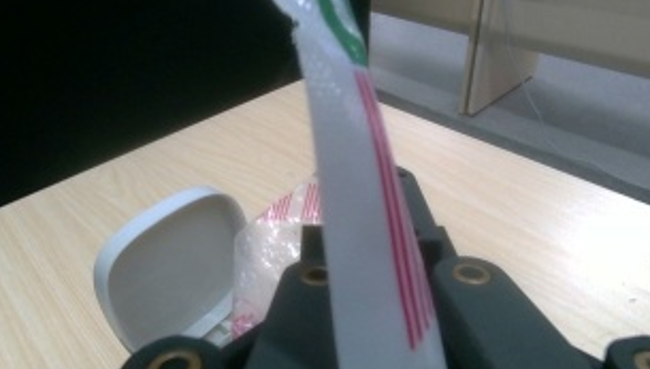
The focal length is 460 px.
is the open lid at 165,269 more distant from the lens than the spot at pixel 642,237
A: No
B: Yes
A
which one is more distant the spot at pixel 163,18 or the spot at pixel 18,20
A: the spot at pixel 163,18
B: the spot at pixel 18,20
A
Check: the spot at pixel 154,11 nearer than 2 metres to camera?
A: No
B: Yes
B
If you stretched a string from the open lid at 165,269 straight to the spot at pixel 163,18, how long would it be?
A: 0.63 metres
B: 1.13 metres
A
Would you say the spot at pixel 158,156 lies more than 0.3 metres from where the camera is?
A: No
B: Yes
B
